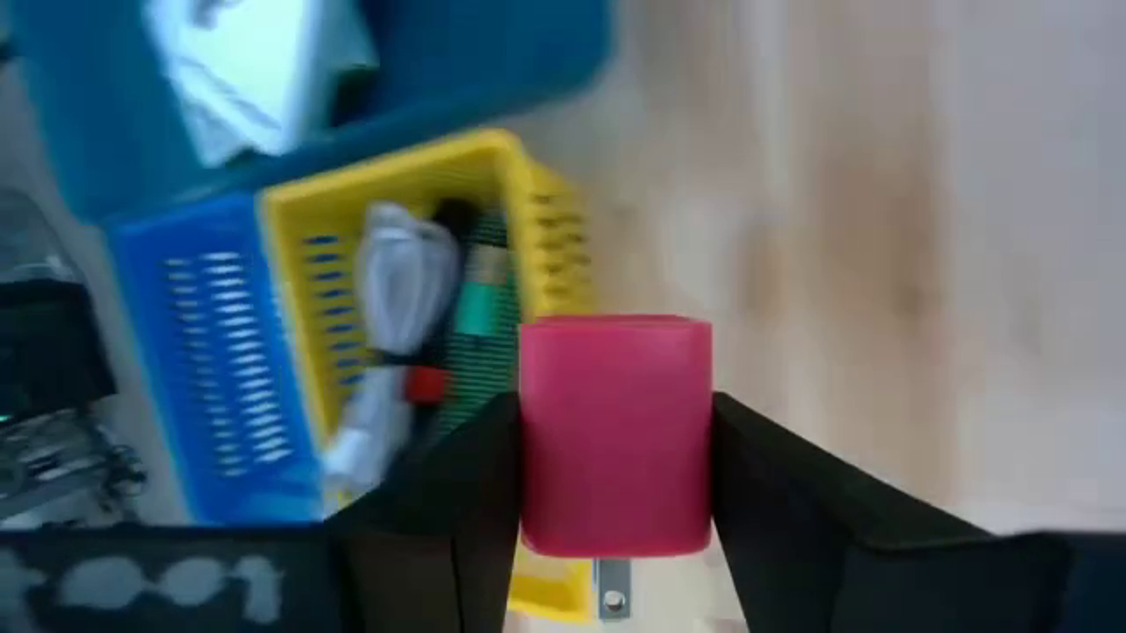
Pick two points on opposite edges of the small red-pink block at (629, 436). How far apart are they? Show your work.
Real size ≈ 3.0 cm
Edges: (523, 436), (709, 436)
Apparent size = 709 − 523 = 186 px
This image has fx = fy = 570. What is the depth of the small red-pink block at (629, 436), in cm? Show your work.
Distance from the camera = focal length × real size ÷ apparent size = 570 × 3.0 ÷ 186 = 9.2 cm
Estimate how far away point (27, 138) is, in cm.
220.9
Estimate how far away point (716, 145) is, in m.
0.180
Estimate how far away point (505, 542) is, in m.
0.088
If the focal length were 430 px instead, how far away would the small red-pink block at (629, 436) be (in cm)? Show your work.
Distance from the camera = focal length × real size ÷ apparent size = 430 × 3.0 ÷ 186 = 6.9 cm
